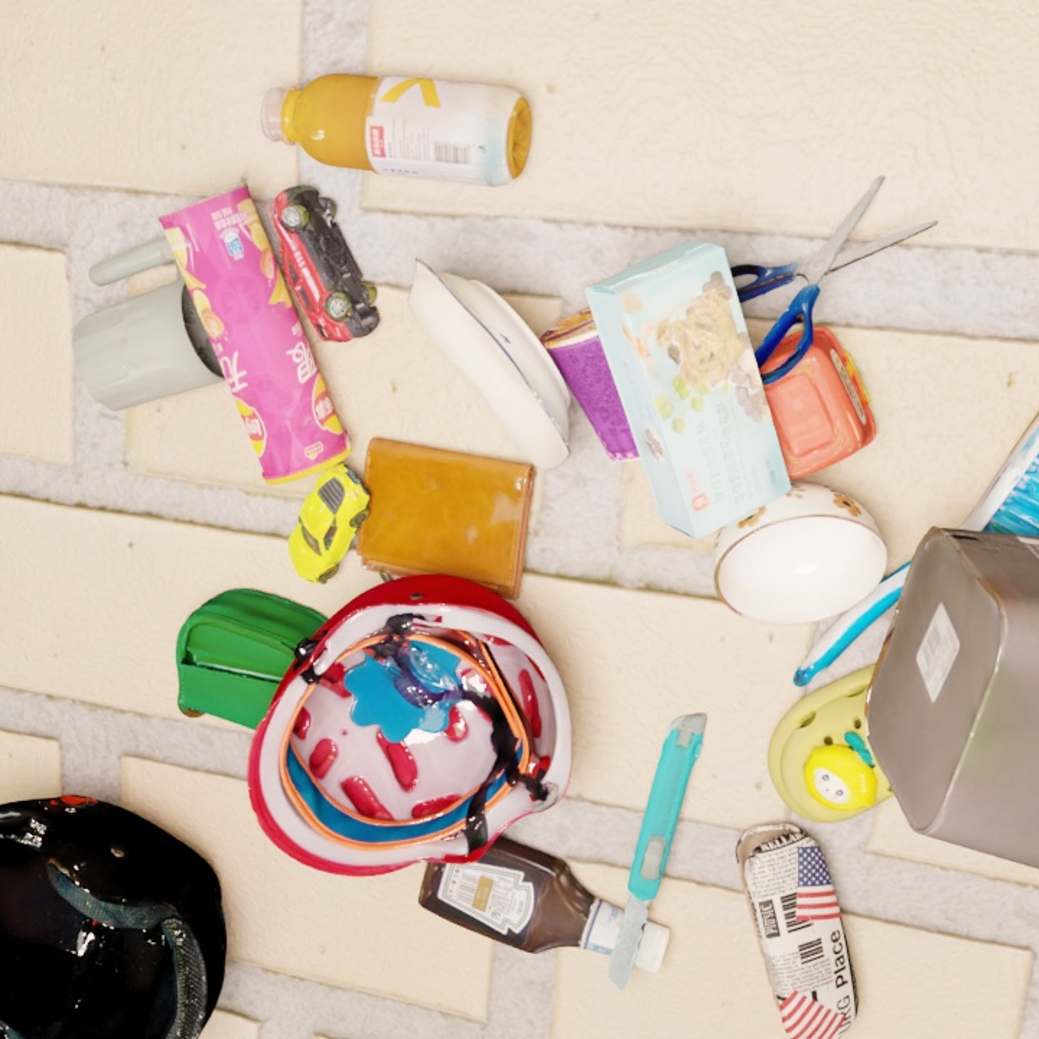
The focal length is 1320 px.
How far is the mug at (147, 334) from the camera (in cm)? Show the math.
Opposite edges: (102, 260), (159, 398)
Physical size ≈ 11.5 cm
Apparent size = sqrt((159 - 102)^2 + (398 - 260)^2) = 149 px
Depth = focal length * physical size / apparent size = 1320 * 11.5 / 149 = 101.9 cm
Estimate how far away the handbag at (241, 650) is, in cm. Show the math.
Opposite edges: (272, 593), (193, 717)
Physical size ≈ 11.8 cm
Apparent size = sqrt((272 - 193)^2 + (717 - 593)^2) = 147 px
Depth = focal length * physical size / apparent size = 1320 * 11.8 / 147 = 106.0 cm
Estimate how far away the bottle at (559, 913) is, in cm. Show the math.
Opposite edges: (427, 867), (662, 962)
Physical size ≈ 19.9 cm
Apparent size = sqrt((662 - 427)^2 + (962 - 867)^2) = 253 px
Depth = focal length * physical size / apparent size = 1320 * 19.9 / 253 = 103.8 cm
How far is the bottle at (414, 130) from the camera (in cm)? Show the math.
Opposite edges: (262, 109), (532, 140)
Physical size ≈ 19.0 cm
Apparent size = sqrt((532 - 262)^2 + (140 - 109)^2) = 272 px
Depth = focal length * physical size / apparent size = 1320 * 19.0 / 272 = 92.2 cm
